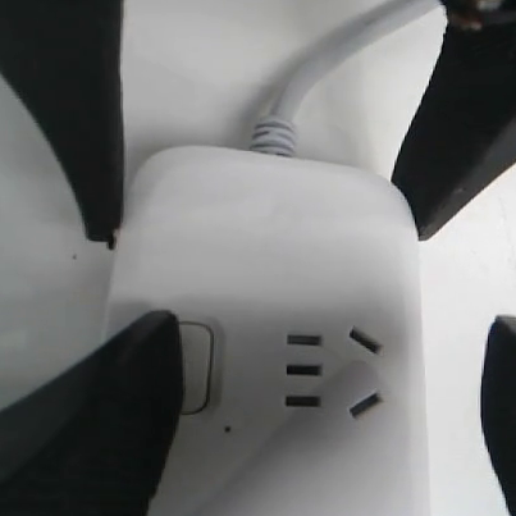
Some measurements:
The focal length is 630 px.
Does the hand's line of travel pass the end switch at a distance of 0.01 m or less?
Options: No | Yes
No
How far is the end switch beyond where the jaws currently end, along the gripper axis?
0.011 m.
